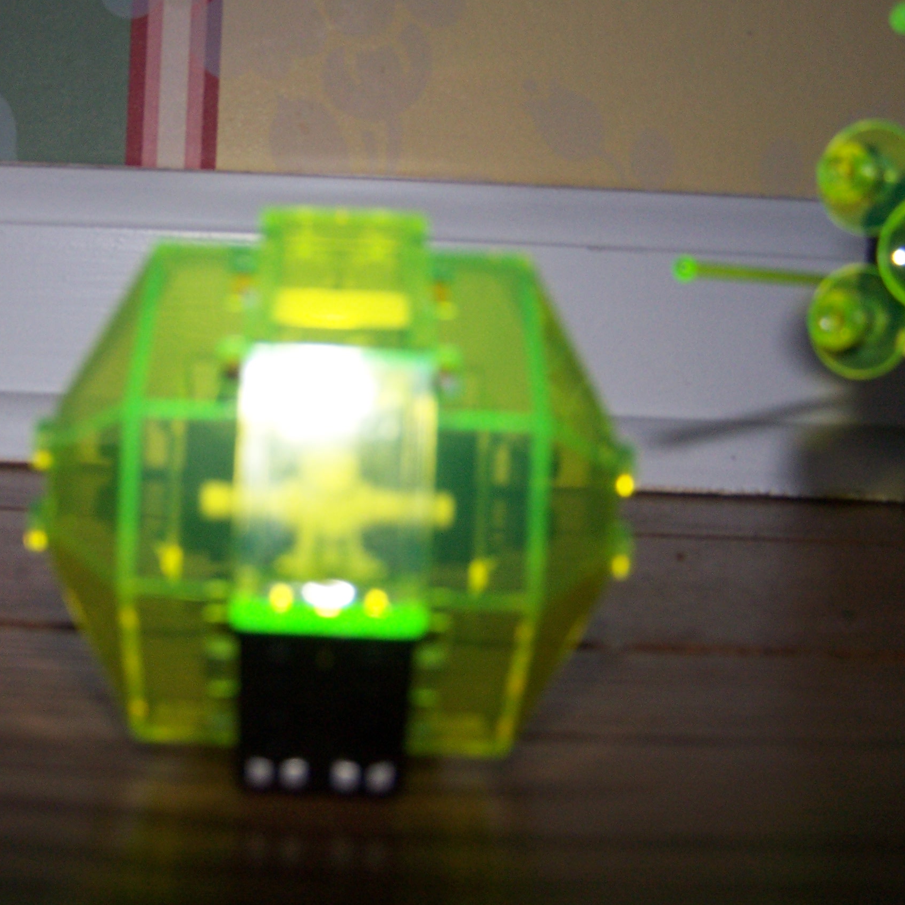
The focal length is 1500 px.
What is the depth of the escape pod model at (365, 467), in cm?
15.2
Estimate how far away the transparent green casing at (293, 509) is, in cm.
15.2
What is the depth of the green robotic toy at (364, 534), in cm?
15.2
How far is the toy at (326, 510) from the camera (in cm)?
15.2
